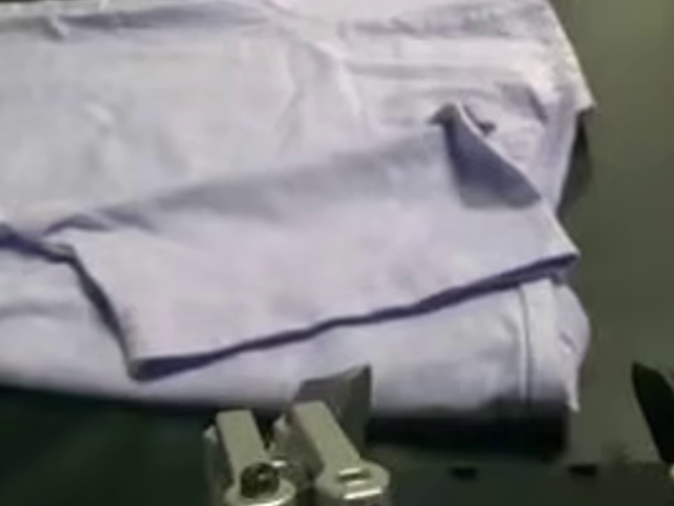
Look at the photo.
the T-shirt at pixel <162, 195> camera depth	14.1 inches
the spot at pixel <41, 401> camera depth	11.7 inches
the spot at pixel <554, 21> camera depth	16.4 inches
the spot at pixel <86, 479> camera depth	10.6 inches
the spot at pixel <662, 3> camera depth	16.7 inches
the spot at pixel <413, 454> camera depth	9.9 inches
